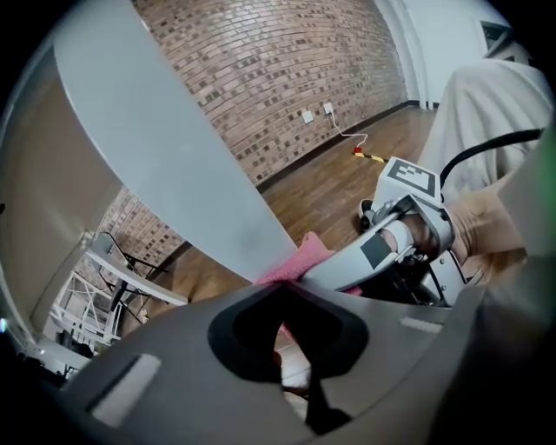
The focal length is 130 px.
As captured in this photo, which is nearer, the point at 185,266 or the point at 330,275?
the point at 330,275

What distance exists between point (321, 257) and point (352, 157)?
1.131m

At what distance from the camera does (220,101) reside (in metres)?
0.693

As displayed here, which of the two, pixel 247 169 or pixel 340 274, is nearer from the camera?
pixel 340 274

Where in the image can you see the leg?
(182,165)

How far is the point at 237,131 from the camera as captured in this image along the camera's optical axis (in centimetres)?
85.4

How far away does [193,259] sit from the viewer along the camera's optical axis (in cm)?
100.8

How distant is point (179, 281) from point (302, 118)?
1.760 meters

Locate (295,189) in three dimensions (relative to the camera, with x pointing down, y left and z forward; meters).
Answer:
(-0.224, -0.119, 0.995)

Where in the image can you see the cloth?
(300, 261)

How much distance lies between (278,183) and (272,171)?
12.4 cm

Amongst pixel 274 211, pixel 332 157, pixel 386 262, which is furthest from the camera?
pixel 332 157

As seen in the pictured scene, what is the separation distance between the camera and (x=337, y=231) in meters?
0.596

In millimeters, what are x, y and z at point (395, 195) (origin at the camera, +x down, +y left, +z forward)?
(-22, -113, 103)

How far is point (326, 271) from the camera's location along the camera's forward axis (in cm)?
9.7

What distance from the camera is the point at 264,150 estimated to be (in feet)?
3.299

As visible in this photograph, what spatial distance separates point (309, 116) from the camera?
974mm

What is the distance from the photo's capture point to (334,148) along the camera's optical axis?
117.9 centimetres

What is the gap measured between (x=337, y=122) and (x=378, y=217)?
4.665 ft
